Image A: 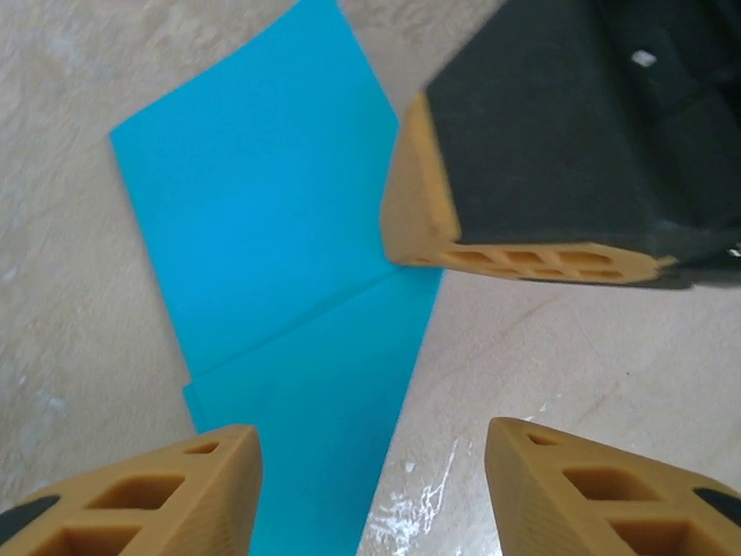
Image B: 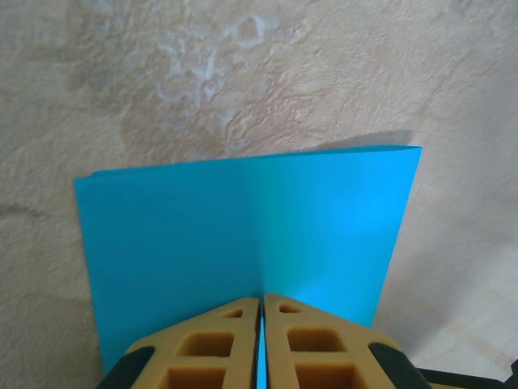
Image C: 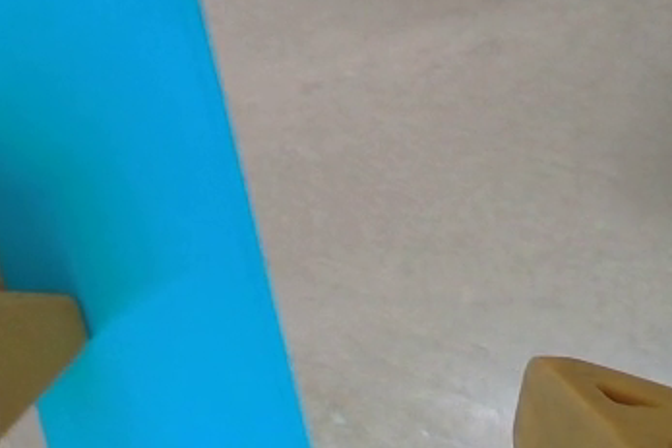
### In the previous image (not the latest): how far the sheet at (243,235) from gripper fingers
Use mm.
28 millimeters

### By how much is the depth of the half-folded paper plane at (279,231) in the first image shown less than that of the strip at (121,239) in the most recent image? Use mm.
51 millimeters

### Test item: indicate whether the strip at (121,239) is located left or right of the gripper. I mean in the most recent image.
left

